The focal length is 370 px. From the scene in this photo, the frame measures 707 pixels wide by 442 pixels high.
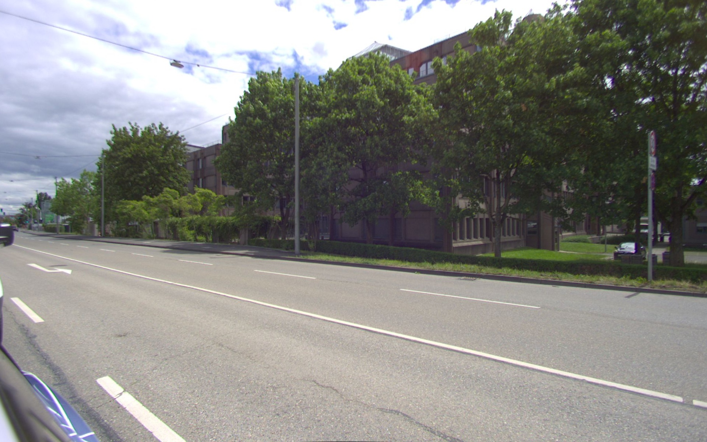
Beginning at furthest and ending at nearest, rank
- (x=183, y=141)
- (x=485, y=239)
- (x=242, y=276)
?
(x=183, y=141) > (x=485, y=239) > (x=242, y=276)

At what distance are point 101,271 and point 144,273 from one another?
1.72m

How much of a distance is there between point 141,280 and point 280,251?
40.4 feet

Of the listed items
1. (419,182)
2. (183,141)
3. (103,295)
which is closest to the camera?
(103,295)

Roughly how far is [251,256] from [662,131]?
1875cm

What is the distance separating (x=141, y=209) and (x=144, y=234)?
3163 mm

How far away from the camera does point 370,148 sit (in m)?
21.7

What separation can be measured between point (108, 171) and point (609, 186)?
56372 mm

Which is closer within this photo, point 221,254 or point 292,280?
point 292,280

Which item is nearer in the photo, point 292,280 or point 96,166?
point 292,280

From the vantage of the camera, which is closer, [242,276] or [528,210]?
[242,276]

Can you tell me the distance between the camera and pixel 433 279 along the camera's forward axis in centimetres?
1066

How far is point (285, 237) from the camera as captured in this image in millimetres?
29744

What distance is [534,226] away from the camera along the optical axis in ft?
138

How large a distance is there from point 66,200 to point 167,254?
54042mm

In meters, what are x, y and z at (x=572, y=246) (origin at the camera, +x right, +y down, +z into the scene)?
(25.31, 2.99, 41.36)

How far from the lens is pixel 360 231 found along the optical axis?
33.8m

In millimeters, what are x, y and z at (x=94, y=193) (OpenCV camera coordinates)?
(-40790, -4171, 59069)

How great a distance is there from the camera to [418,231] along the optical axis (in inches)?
1159

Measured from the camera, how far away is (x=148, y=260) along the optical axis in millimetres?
16709

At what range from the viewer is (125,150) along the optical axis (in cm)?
4422

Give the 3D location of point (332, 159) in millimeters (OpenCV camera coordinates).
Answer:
(-835, -3098, 19472)

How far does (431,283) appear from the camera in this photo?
9.83m
